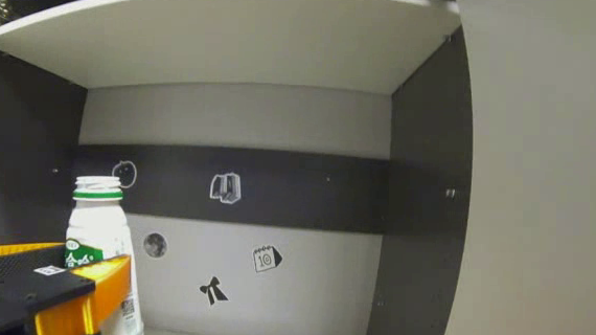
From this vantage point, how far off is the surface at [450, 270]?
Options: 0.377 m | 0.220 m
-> 0.220 m
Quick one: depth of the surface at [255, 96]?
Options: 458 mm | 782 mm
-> 458 mm
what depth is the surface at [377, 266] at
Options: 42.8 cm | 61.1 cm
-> 42.8 cm
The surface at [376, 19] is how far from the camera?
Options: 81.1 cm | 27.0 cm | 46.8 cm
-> 27.0 cm
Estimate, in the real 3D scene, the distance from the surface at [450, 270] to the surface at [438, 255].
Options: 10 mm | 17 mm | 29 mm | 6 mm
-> 29 mm
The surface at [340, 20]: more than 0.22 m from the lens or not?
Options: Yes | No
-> Yes
